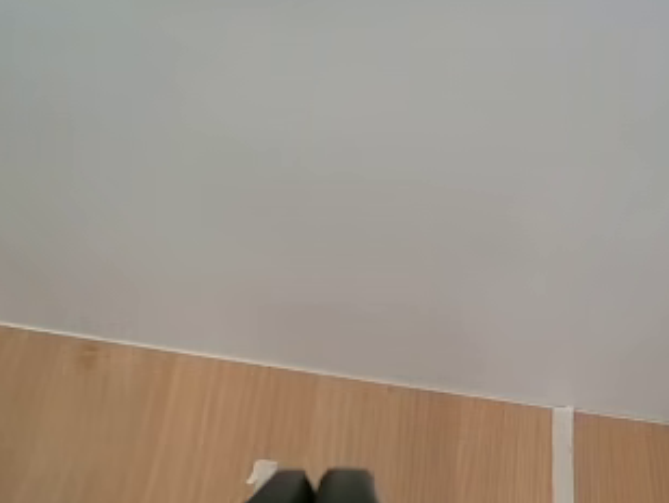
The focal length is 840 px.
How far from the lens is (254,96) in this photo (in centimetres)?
33.3

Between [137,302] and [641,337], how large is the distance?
26.7cm

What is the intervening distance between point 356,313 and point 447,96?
155 millimetres

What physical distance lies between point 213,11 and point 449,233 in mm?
142

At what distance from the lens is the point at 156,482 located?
44.5 centimetres

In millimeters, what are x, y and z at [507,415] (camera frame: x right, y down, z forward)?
(101, 95, 478)

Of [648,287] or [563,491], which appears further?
[563,491]

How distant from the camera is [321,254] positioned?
0.405 meters

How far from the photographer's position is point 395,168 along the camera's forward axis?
1.151 ft

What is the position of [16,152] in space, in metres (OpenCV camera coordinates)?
(-0.138, -0.043, 0.382)

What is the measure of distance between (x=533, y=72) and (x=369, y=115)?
6.7cm

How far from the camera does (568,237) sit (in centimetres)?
36.8

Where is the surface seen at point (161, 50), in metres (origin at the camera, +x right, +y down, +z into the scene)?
(-0.064, -0.075, 0.322)

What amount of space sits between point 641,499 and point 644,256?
0.159 metres

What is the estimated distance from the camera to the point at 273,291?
17.08 inches

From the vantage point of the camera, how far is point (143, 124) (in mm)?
355

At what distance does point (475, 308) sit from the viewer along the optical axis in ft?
1.376

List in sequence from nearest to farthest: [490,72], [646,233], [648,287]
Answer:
[490,72], [646,233], [648,287]

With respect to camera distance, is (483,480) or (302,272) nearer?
(302,272)

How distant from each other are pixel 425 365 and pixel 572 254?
124 mm

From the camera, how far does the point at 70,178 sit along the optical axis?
0.389 metres

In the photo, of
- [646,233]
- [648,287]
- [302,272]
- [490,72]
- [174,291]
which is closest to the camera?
[490,72]
